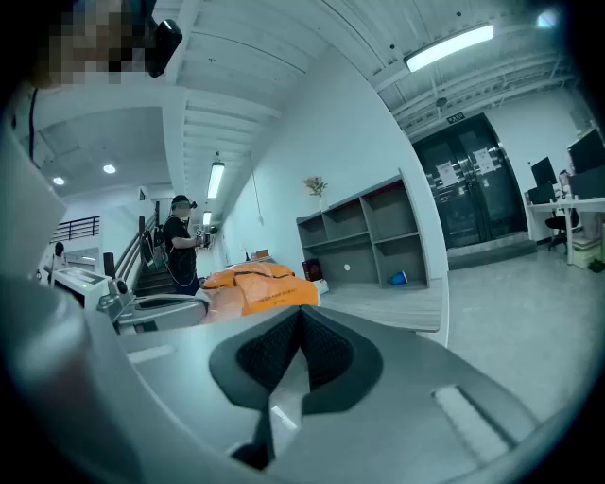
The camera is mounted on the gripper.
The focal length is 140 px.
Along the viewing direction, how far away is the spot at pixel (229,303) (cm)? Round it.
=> 15cm.
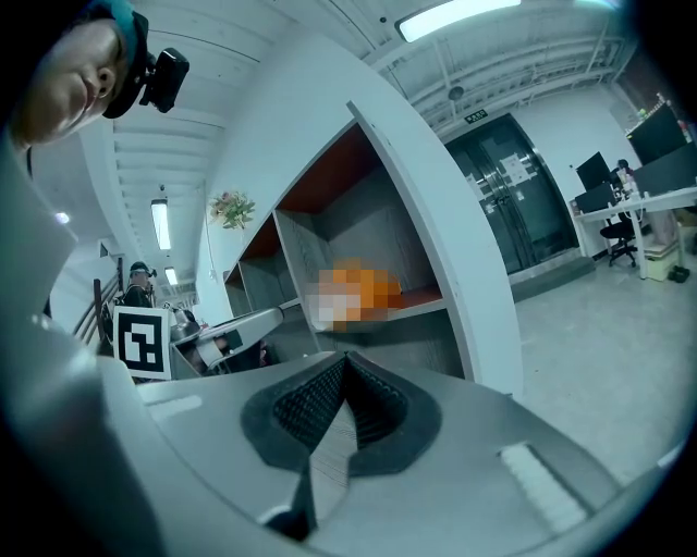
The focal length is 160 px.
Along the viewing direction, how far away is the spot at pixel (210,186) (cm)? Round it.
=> 130cm.
